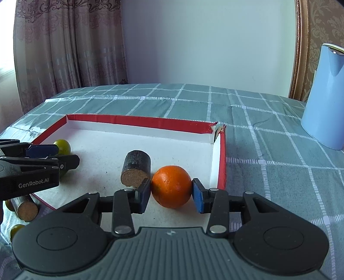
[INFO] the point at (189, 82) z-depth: 108.3 centimetres
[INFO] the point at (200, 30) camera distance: 85.1 centimetres
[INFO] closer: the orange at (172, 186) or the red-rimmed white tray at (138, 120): The orange
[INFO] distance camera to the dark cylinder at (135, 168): 17.2 centimetres
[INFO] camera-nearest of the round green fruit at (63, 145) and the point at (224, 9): The round green fruit at (63, 145)
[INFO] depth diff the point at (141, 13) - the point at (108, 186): 73.6 centimetres
